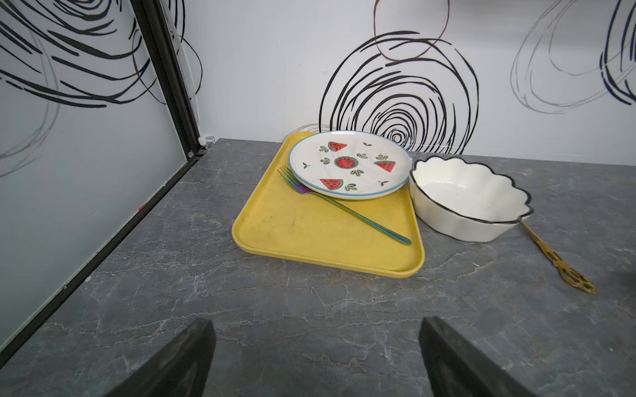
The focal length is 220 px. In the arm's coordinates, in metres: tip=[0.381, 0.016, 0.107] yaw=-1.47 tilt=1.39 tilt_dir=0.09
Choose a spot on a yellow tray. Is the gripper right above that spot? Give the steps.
Yellow tray: at (288, 225)
Going straight down, the gripper lands: below the image
Error right in the image ≈ -0.031 m
Error up in the image ≈ 0.164 m
Image right, in the arm's axes = (cos(yaw), sin(yaw)) = (cos(-1.47), sin(-1.47)) = (0.101, -0.995)
Image up, in the arm's axes = (-sin(yaw), cos(yaw)) = (0.995, 0.101)
Move = error right * image right + error up * image up = -0.031 * (0.101, -0.995) + 0.164 * (0.995, 0.101) = (0.160, 0.047) m
New position = tip + move = (0.381, 0.016) + (0.160, 0.047) = (0.541, 0.063) m
Length of the move = sqrt(0.160^2 + 0.047^2) = 0.167 m
Lined up (within 0.02 m)? 0.167 >= 0.02, so no
